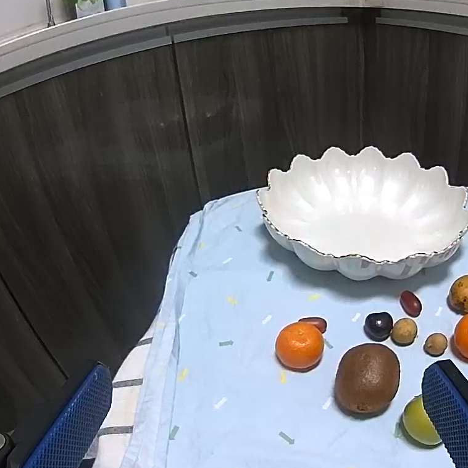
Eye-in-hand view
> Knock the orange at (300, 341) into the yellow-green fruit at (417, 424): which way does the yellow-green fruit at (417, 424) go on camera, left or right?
right
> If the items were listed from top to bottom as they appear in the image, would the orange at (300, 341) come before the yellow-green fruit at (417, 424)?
yes
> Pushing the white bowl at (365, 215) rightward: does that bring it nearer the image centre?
no
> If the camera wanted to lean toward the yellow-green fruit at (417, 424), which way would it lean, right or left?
right
